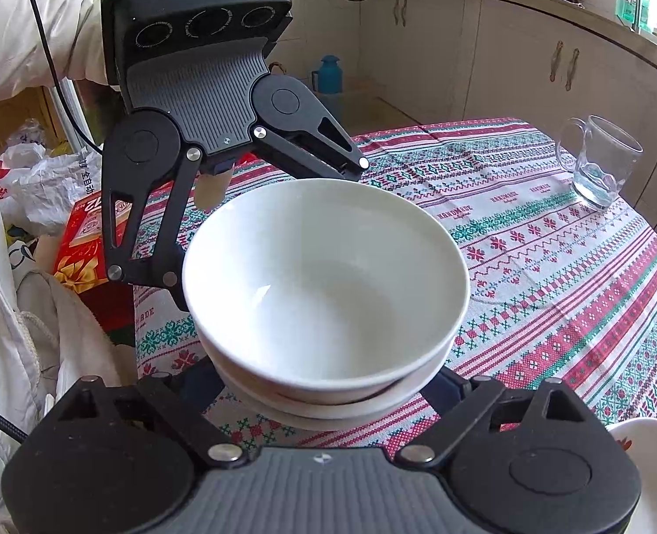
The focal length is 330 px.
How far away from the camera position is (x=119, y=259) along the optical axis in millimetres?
129

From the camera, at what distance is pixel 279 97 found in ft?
0.569

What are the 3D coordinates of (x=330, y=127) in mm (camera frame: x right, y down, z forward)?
(2, -87, 191)

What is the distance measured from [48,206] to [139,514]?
0.888 m

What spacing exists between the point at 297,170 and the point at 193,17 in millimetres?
105

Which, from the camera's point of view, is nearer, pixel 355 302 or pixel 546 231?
pixel 355 302

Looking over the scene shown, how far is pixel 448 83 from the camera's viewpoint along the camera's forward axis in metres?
1.117

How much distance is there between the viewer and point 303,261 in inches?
6.03

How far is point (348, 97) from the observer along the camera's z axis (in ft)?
4.974

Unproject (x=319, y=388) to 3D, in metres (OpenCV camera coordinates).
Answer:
(-0.002, 0.031, 0.080)

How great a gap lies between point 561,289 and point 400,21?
150.4 centimetres

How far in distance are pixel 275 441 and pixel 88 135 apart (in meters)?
1.043

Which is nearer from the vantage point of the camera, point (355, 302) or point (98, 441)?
point (98, 441)

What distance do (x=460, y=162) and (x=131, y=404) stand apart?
1.232ft

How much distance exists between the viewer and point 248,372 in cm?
8.9

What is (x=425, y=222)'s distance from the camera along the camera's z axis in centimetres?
13.9

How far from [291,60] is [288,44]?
0.317 ft

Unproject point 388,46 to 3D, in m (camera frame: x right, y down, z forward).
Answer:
(0.300, -1.107, 1.347)

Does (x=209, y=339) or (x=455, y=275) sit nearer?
(x=209, y=339)

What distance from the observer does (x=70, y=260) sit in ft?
1.403

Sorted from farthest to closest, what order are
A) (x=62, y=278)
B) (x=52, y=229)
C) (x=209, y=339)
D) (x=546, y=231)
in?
(x=52, y=229), (x=62, y=278), (x=546, y=231), (x=209, y=339)

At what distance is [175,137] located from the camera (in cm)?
14.4

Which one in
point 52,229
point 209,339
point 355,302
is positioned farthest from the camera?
point 52,229
